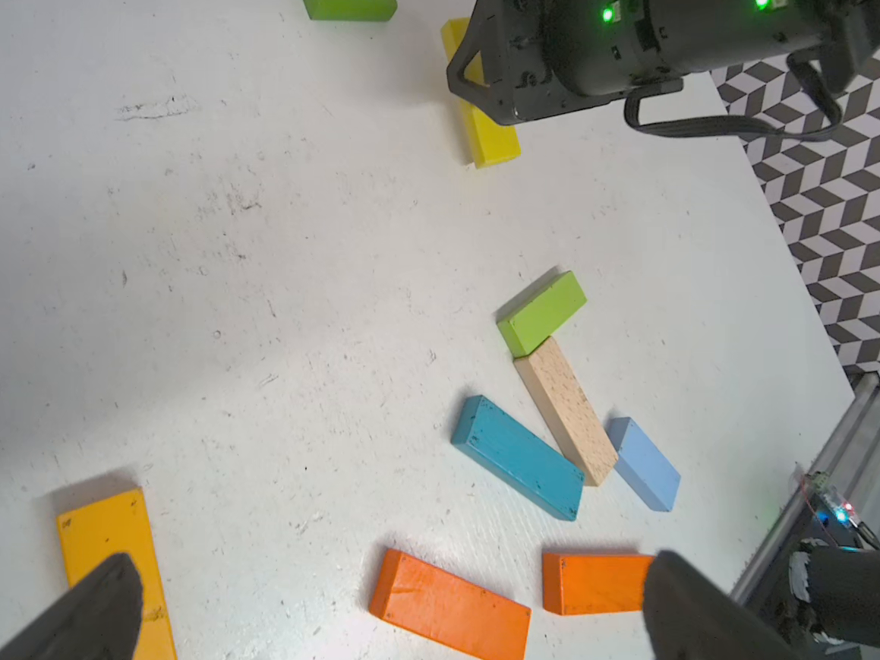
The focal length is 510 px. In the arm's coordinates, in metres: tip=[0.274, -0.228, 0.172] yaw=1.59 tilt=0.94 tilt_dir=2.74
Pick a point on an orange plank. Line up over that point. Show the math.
Orange plank: pixel (425, 598)
Where the gripper would land: (199, 517)
Gap right in the picture ≈ 0.109 m
Gap up in the picture ≈ -0.036 m
Picture right, in the arm's axes = (cos(yaw), sin(yaw)) = (cos(1.59), sin(1.59)) = (-0.019, 1.000)
Picture up, in the arm's axes = (-sin(yaw), cos(yaw)) = (-1.000, -0.019)
Move = gap right × picture right + gap up × picture up = 0.109 × (-0.019, 1.000) + (-0.036) × (-1.000, -0.019) = (0.034, 0.110) m
Target = tip + move = (0.274, -0.228) + (0.034, 0.110) = (0.308, -0.118) m
Distance to move = √(0.034² + 0.110²) = 0.115 m
Lined up before moving (within 0.02 m)? 0.115 ≥ 0.02, so no
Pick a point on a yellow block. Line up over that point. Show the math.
Yellow block: pixel (106, 528)
Where the gripper would land: (199, 517)
Gap right in the picture ≈ -0.037 m
Gap up in the picture ≈ -0.002 m
Picture right, in the arm's axes = (cos(yaw), sin(yaw)) = (cos(1.59), sin(1.59)) = (-0.019, 1.000)
Picture up, in the arm's axes = (-sin(yaw), cos(yaw)) = (-1.000, -0.019)
Move = gap right × picture right + gap up × picture up = -0.037 × (-0.019, 1.000) + (-0.002) × (-1.000, -0.019) = (0.003, -0.037) m
Target = tip + move = (0.274, -0.228) + (0.003, -0.037) = (0.277, -0.265) m
Distance to move = √(0.003² + (-0.037)²) = 0.037 m
Lined up before moving (within 0.02 m)? 0.037 ≥ 0.02, so no
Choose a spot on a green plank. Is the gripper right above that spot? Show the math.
Green plank: pixel (536, 319)
Where the gripper would land: (199, 517)
Gap right in the picture ≈ 0.200 m
Gap up in the picture ≈ 0.105 m
Picture right, in the arm's axes = (cos(yaw), sin(yaw)) = (cos(1.59), sin(1.59)) = (-0.019, 1.000)
Picture up, in the arm's axes = (-sin(yaw), cos(yaw)) = (-1.000, -0.019)
Move = gap right × picture right + gap up × picture up = 0.200 × (-0.019, 1.000) + 0.105 × (-1.000, -0.019) = (-0.109, 0.198) m
Target = tip + move = (0.274, -0.228) + (-0.109, 0.198) = (0.165, -0.030) m
Distance to move = √((-0.109)² + 0.198²) = 0.226 m
Lined up (within 0.02 m)? 0.226 ≥ 0.02, so no
